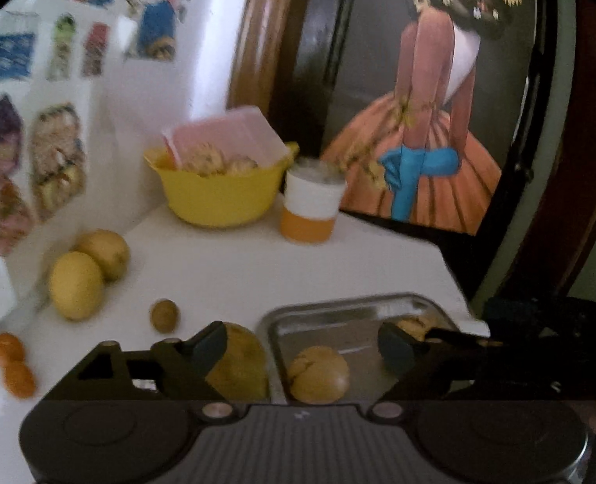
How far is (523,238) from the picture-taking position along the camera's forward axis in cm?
75.7

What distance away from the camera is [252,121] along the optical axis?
1.328ft

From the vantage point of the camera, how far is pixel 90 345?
0.190 metres

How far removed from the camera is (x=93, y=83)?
21.1cm

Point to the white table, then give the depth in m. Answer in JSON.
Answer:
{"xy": [230, 269], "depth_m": 0.329}

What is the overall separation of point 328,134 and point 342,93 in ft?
0.372

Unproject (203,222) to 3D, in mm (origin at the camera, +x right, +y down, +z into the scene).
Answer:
(-128, -27, 377)

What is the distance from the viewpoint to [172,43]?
32.7 centimetres

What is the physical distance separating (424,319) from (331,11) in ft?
2.307

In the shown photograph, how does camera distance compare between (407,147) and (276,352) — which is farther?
(407,147)

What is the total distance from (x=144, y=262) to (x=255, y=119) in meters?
0.258

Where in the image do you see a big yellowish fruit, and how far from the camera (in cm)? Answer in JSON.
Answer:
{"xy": [241, 359], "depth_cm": 17.0}

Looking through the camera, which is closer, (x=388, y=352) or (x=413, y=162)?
(x=388, y=352)

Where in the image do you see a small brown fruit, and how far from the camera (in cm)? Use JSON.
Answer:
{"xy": [164, 315], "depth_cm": 22.3}

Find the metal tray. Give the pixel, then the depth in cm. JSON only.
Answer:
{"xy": [339, 312], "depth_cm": 27.9}

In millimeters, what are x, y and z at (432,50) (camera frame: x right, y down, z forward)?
(349, -510, 576)

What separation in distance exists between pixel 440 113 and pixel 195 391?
2.716ft

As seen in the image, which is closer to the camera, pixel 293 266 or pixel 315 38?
pixel 293 266

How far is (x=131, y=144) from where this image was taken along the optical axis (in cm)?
32.2

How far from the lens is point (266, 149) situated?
398 millimetres

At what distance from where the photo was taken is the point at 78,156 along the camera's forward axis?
0.729 ft
